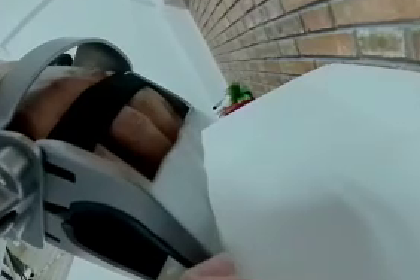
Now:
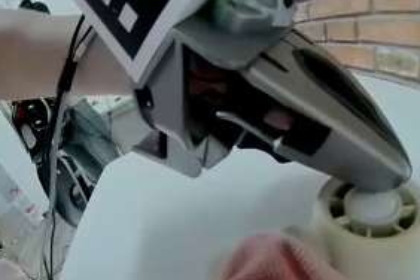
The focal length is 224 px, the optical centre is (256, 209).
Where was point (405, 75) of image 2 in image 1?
[392, 56]
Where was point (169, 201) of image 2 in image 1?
hidden
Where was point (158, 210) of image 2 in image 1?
hidden
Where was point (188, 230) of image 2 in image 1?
hidden
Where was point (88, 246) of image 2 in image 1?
out of view
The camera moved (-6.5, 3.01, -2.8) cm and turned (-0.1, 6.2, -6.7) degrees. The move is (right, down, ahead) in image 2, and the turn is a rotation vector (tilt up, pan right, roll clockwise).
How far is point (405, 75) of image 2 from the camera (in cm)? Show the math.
In image 1: (392, 56)
Lens distortion: too large to triangulate
Depth by eye ≈ 33.1 cm
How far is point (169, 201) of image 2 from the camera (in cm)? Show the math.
In image 1: hidden, so can't triangulate
Depth by eye ≈ 25.5 cm
